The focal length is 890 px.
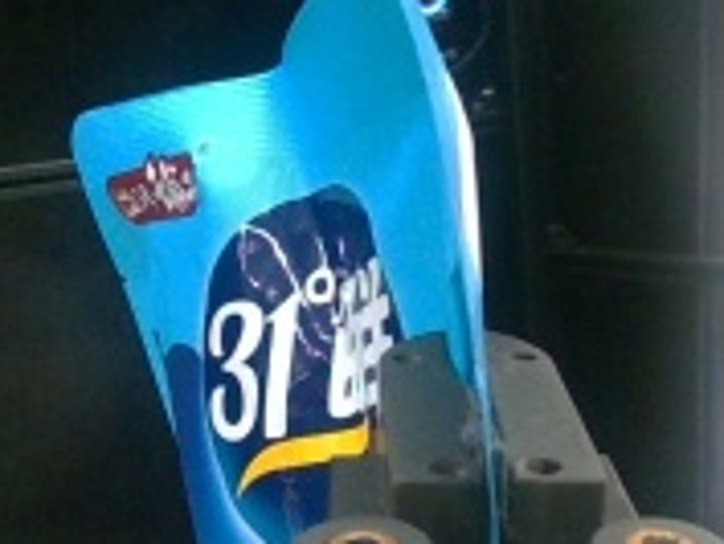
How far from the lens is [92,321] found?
120.9cm

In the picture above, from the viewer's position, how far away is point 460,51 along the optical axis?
1433 millimetres

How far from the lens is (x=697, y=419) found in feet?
4.74

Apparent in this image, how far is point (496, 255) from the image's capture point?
1.52 meters

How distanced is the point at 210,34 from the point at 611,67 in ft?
1.98

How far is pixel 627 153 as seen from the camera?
1396 mm

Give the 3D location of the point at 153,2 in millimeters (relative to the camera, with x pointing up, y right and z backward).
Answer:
(357, -276, -1226)

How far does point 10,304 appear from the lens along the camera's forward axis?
3.781 ft

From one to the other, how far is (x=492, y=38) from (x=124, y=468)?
2.853 feet

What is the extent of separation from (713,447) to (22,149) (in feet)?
4.13

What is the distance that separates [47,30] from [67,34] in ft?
0.08

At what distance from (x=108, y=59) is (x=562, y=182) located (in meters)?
0.75

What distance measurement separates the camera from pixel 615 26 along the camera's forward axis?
1.37m

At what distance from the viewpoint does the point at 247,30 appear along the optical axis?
1299 millimetres

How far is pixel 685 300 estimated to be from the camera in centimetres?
141.6

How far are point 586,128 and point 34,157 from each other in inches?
32.80

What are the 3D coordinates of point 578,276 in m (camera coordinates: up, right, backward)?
(-0.008, 0.370, -1.514)

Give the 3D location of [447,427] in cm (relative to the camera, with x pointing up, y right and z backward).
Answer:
(-1.6, 0.9, -8.8)
